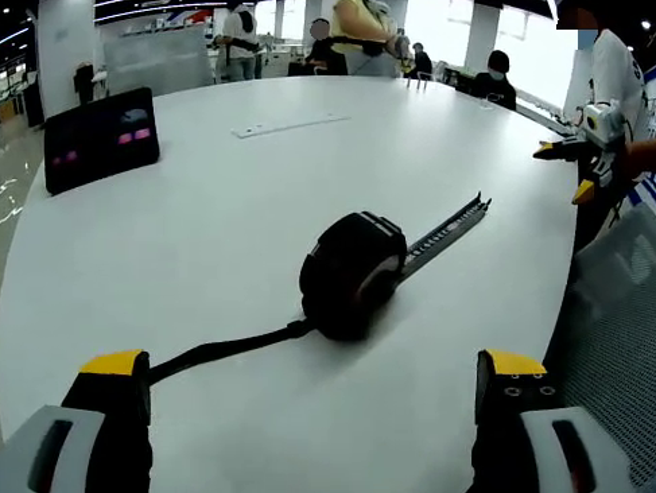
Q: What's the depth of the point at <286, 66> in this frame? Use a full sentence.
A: The camera is separated from the point at <286, 66> by 305.6 centimetres.
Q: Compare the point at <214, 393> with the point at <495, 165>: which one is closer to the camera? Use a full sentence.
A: Out of the point at <214, 393> and the point at <495, 165>, closest to the camera is the point at <214, 393>.
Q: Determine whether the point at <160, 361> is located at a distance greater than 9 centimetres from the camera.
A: yes
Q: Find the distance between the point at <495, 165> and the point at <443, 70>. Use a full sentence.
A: Taking depth into account, the point at <495, 165> and the point at <443, 70> are 521.7 centimetres apart.
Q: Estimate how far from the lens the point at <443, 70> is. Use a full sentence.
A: Looking through the camera, the point at <443, 70> is about 432.1 centimetres away.
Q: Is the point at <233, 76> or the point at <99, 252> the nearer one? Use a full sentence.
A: Depth-wise, of the point at <233, 76> and the point at <99, 252>, the nearer is the point at <99, 252>.
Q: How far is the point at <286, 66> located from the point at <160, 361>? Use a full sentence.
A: The 3D distance between the point at <286, 66> and the point at <160, 361> comes to 374.0 centimetres.
